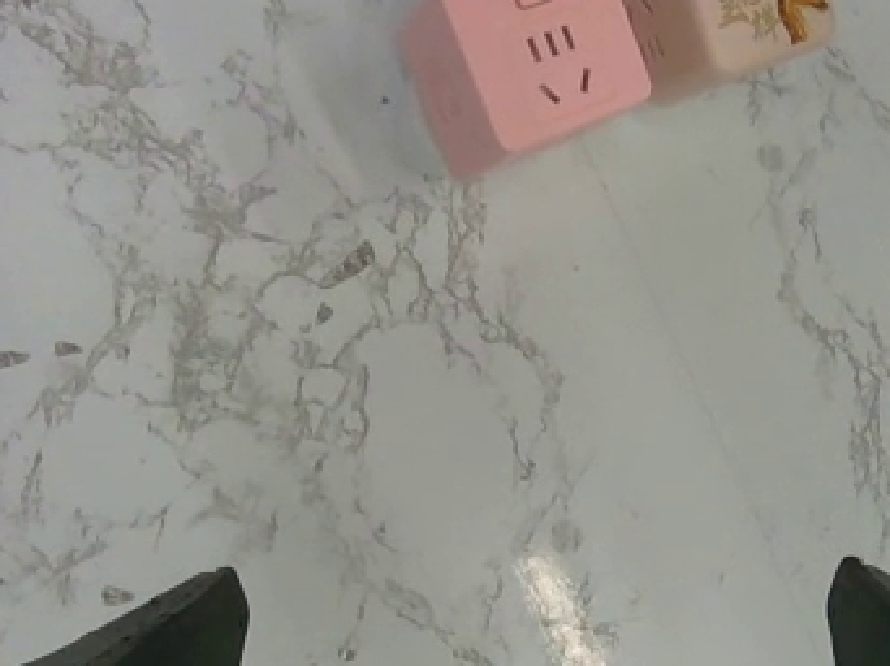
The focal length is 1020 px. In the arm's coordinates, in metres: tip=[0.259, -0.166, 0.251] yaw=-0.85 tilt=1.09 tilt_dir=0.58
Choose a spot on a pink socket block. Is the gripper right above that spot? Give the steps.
Pink socket block: at (521, 58)
Where the gripper would land: (383, 640)
Gap right in the image ≈ 0.030 m
Gap up in the image ≈ 0.179 m
Image right, in the arm's axes = (cos(yaw), sin(yaw)) = (cos(-0.85), sin(-0.85)) = (0.660, -0.751)
Image up, in the arm's axes = (-sin(yaw), cos(yaw)) = (0.751, 0.660)
Move = gap right × image right + gap up × image up = 0.030 × (0.660, -0.751) + 0.179 × (0.751, 0.660) = (0.154, 0.096) m
Goal = tip + move = (0.259, -0.166) + (0.154, 0.096) = (0.413, -0.070) m
Distance to move = √(0.154² + 0.096²) = 0.181 m
Lined up (within 0.02 m)? 0.181 ≥ 0.02, so no
